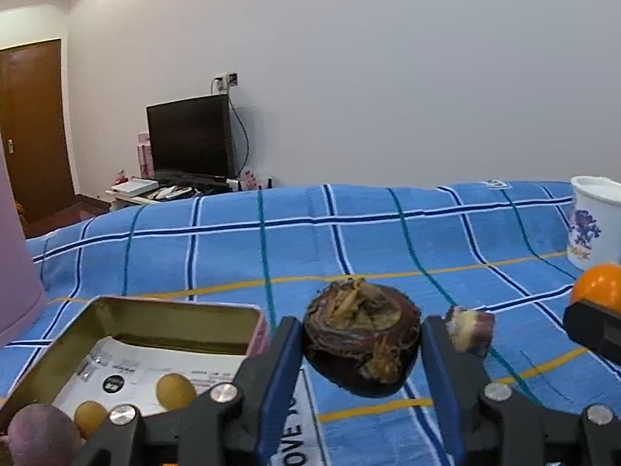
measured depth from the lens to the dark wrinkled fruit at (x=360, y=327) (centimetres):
11
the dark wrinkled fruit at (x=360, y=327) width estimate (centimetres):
4
